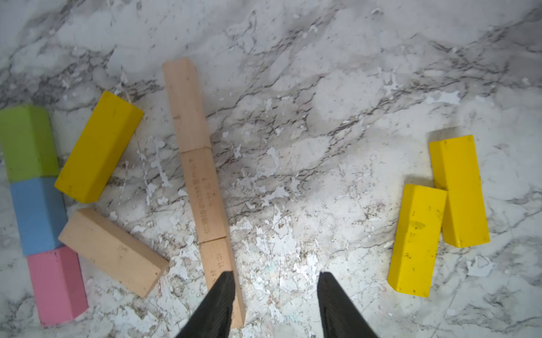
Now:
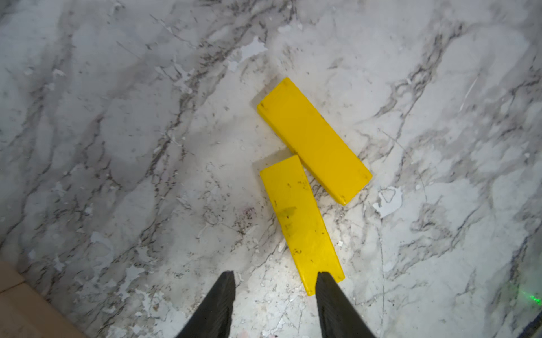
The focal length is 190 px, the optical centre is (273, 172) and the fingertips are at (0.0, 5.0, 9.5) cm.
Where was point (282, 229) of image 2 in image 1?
[403, 234]
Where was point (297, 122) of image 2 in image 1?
[461, 170]
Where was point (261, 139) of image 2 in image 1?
[418, 163]
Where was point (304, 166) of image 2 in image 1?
[446, 201]
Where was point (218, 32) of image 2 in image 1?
[434, 71]
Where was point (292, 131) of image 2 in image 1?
[454, 173]
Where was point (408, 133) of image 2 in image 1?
[523, 229]
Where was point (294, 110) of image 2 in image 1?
[464, 160]
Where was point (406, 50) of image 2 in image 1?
out of view
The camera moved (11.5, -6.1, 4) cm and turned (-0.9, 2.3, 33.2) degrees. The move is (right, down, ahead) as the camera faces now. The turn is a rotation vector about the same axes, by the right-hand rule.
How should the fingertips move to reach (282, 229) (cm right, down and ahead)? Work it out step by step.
In image 1: (403, 234)
Lens distortion: small
Corrected for the turn = (403, 234) rotated by (0.9, -2.3, -33.2) degrees = (404, 153)
Disparity in x = 404 - 282 = 122 px
Pixels from centre = 404 - 273 = 131 px
Depth = (focal length * move right - pixels from centre * move ahead) / disparity = (190 * 11.5 - 131 * 4) / 122 = (2185 - 524) / 122 = 1661 / 122 = 13.6 cm
Right of the camera ≈ 0.7 cm
Down from the camera ≈ 3.9 cm
From the fingertips = (right, down, depth) - fingertips = (0.7, 3.9, 13.6) - (0.0, 5.0, 9.5) = (0.7, -1.1, 4.1) cm
Between the fingers? no
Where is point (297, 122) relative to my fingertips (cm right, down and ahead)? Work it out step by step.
In image 1: (461, 170)
Lens distortion: small
Corrected for the turn = (461, 170) rotated by (0.9, -2.3, -33.2) degrees = (416, 70)
Disparity in x = 416 - 297 = 119 px
Pixels from centre = 416 - 273 = 143 px
Depth = (focal length * move right - pixels from centre * move ahead) / disparity = (190 * 11.5 - 143 * 4) / 119 = (2185 - 572) / 119 = 1613 / 119 = 13.6 cm
Right of the camera ≈ 1.7 cm
Down from the camera ≈ -3.3 cm
From the fingertips = (right, down, depth) - fingertips = (1.7, -3.3, 13.6) - (0.0, 5.0, 9.5) = (1.7, -8.3, 4.1) cm
Between the fingers? no
